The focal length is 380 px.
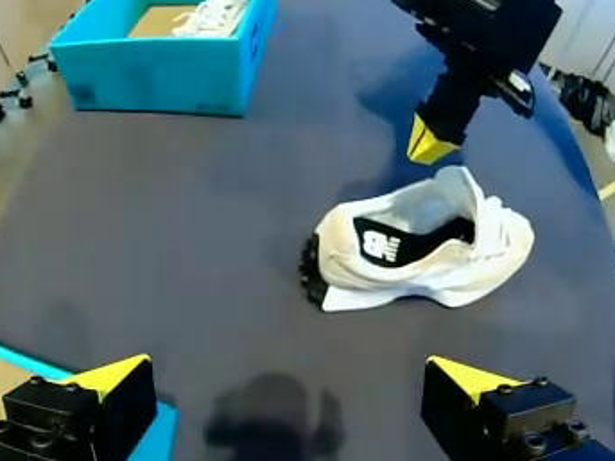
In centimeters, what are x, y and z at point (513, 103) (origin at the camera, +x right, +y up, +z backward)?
(13.9, 8.4, -21.7)

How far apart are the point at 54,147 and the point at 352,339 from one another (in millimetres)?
519

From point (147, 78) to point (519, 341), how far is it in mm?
613

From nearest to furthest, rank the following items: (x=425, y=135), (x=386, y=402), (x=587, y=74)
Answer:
(x=425, y=135)
(x=386, y=402)
(x=587, y=74)

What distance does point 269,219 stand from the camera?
462 mm

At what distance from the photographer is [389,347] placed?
1.297ft

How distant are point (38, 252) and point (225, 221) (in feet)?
0.848

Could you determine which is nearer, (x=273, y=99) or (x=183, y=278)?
(x=183, y=278)

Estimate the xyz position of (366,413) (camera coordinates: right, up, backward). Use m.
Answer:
(0.062, -0.189, -0.357)

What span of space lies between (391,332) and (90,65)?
54.4cm

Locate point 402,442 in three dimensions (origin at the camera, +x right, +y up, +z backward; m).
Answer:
(0.101, -0.220, -0.343)

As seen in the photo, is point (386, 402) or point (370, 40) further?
point (370, 40)

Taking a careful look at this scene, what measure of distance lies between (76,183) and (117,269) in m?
0.162

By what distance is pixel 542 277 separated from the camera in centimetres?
45.3

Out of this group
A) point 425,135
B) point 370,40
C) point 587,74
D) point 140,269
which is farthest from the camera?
point 587,74

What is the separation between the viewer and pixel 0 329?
0.347 metres

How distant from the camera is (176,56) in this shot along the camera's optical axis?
445 mm

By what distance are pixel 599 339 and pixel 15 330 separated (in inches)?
30.68

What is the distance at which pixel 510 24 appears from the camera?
195 mm

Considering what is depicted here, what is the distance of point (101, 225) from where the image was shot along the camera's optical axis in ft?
1.428

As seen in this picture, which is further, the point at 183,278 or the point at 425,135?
the point at 183,278

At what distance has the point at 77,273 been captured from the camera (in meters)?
0.400

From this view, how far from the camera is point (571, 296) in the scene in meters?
0.441
